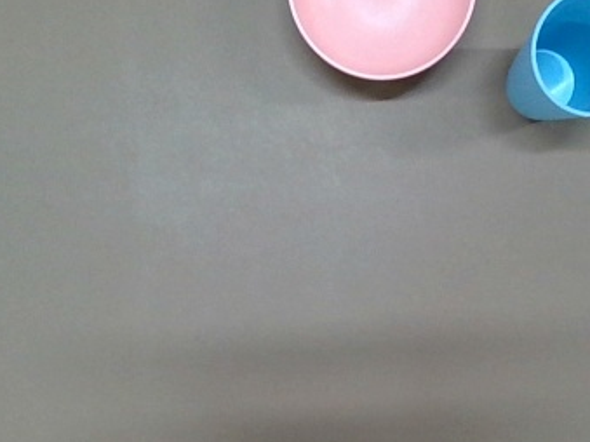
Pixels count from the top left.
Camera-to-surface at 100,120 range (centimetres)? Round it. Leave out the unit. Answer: 56
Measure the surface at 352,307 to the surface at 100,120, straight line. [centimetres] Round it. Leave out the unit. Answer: 25
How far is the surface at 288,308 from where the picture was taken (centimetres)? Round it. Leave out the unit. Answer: 55
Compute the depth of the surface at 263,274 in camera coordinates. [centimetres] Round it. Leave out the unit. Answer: 55
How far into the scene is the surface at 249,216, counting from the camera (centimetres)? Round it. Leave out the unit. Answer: 55
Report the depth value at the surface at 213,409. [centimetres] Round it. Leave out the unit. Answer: 55
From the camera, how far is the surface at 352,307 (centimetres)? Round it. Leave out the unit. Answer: 55
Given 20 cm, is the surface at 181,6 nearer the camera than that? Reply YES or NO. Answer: NO
